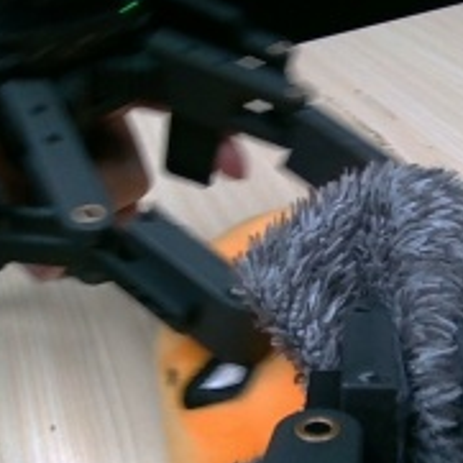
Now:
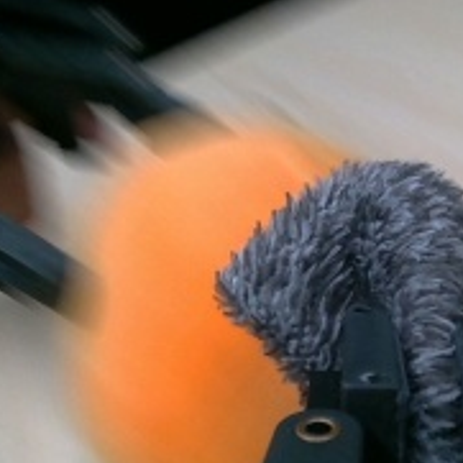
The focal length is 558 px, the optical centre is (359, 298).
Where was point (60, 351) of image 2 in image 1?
[121, 354]
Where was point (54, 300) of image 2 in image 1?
moved
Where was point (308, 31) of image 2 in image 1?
[390, 39]
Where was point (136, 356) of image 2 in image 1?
hidden
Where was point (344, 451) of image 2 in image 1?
on the gripper
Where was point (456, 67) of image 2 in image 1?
out of view
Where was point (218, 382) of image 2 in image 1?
out of view
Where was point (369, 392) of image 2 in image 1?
on the gripper
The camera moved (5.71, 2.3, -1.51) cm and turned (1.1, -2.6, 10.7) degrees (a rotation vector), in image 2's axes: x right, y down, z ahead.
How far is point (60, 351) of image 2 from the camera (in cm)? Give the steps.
Same point in image 1: (121, 354)
Lens distortion: small
Corrected for the turn = (121, 354) rotated by (-1.1, 2.6, -10.7) degrees = (165, 404)
Disparity in x = 165 − 60 = 105 px
Pixels from centre = 165 − 359 = -194 px
Depth = (focal length × move right − pixels from centre × move ahead) / disparity = (558 × 5.71 − (-194) × (-1.51)) / 105 = (3186.18 − 292.94) / 105 = 2893.24 / 105 = 27.6 cm
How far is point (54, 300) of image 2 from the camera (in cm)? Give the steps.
Same point in image 1: it moved, so can't triangulate
Depth by eye ≈ 15.3 cm
